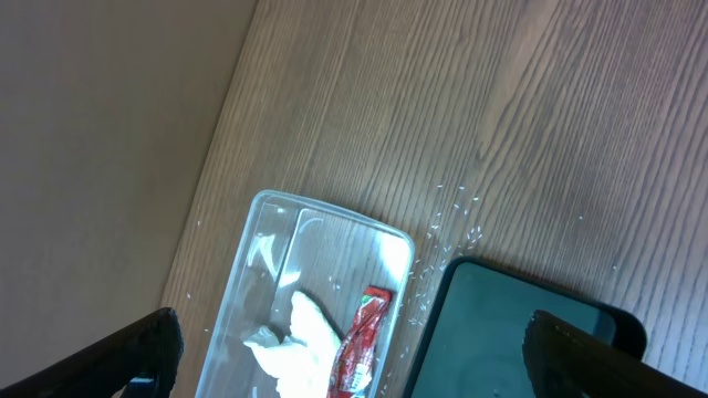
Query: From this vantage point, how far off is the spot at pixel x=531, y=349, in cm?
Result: around 9.1 centimeters
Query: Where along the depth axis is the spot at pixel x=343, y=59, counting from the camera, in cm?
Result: around 49.6 centimeters
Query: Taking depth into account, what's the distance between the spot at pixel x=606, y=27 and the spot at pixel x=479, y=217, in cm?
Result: around 25.5 centimeters
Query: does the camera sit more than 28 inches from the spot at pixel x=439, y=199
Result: no
